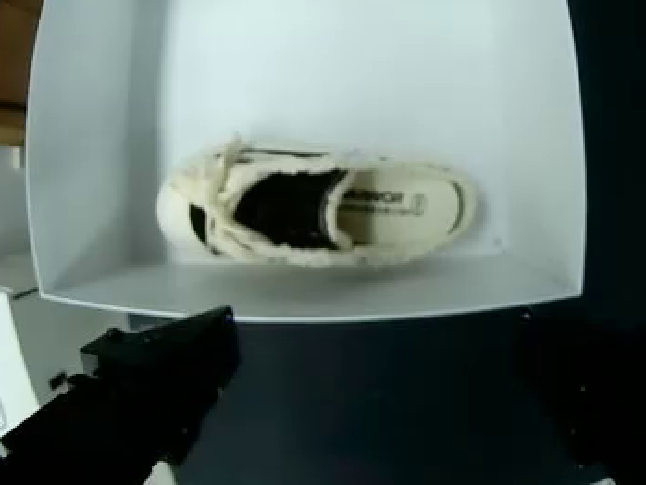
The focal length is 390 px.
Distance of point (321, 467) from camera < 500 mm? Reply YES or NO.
YES.
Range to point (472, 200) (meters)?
0.29 m.
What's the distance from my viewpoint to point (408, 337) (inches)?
14 in.
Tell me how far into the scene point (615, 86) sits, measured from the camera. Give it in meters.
0.29 m.
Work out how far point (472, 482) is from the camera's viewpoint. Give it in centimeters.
38 cm.
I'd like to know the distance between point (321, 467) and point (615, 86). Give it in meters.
0.52 m.
